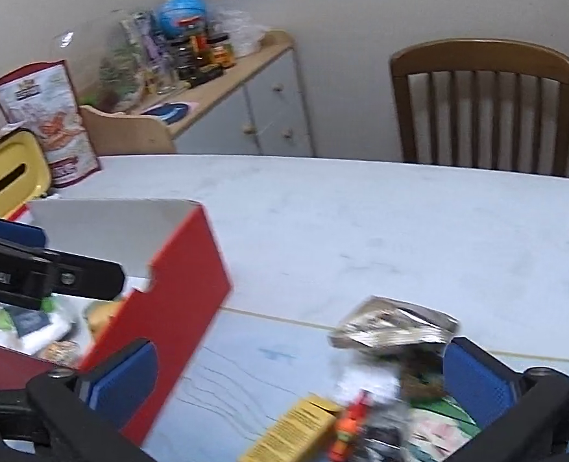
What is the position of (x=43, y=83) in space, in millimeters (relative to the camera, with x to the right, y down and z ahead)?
(-421, -255, 743)

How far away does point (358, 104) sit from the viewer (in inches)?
52.23

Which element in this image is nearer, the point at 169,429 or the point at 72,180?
the point at 169,429

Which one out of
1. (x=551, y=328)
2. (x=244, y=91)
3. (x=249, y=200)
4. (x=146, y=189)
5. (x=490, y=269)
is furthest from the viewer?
(x=244, y=91)

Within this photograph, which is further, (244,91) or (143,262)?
(244,91)

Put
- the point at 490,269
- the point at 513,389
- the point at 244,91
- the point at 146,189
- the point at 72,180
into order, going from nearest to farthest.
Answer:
the point at 513,389 → the point at 490,269 → the point at 146,189 → the point at 72,180 → the point at 244,91

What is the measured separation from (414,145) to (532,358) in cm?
89.7

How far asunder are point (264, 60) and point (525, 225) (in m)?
0.850

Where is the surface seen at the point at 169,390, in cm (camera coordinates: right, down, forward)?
(-10.4, 14.2, 41.0)

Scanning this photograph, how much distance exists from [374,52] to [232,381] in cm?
104.3

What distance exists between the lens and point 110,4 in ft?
3.599

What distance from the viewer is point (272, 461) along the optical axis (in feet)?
1.006

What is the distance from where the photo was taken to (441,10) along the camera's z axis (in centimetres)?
107.4

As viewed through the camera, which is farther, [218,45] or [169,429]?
[218,45]

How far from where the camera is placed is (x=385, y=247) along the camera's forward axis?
521 millimetres

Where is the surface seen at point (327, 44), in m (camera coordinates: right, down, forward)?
(0.115, -0.507, 1.252)

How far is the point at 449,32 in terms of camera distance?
1.099 meters

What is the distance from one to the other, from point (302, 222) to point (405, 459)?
346 millimetres

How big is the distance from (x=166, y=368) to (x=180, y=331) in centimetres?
3.7

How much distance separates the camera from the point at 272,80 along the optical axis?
1.186 meters

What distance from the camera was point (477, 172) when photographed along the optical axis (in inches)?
23.55

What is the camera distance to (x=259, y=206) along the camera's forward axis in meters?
0.642

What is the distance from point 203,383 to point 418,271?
0.237 metres
